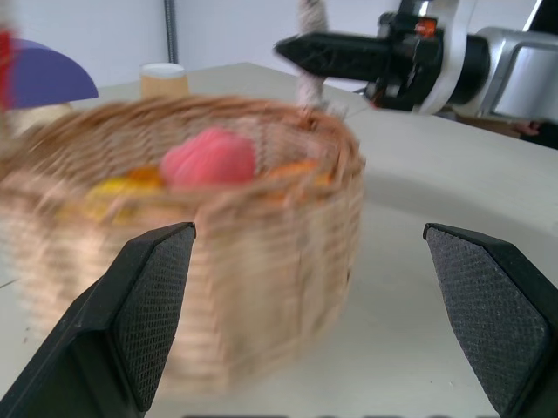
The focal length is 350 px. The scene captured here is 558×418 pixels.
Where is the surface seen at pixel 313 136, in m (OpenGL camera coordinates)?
(0.024, 0.051, -0.237)

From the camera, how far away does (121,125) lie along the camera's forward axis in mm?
249

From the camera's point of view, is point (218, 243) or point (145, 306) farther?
point (218, 243)

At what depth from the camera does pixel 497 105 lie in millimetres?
234

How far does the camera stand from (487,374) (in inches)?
2.92

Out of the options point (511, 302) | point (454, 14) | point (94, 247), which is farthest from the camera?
point (454, 14)

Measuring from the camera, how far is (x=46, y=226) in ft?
0.434

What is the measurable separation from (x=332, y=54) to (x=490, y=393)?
0.693ft

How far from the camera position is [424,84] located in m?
0.229

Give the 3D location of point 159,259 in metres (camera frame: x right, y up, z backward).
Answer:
(-0.027, -0.011, -0.077)

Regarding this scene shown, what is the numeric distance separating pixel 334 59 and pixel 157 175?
0.144 meters

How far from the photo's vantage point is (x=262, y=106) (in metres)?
0.257

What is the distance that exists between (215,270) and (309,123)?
141 millimetres

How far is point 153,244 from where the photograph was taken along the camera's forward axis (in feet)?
0.256

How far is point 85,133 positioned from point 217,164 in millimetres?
99

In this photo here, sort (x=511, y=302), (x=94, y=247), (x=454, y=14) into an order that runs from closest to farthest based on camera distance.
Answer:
(x=511, y=302) < (x=94, y=247) < (x=454, y=14)

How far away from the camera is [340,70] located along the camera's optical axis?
236mm

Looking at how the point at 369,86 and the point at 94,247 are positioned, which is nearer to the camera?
the point at 94,247

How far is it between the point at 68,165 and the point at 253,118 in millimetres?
134

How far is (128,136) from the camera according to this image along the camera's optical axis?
257 millimetres

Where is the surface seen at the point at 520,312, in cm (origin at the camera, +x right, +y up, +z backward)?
(4.5, -1.9, -6.4)

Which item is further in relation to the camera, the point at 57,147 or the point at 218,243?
the point at 57,147
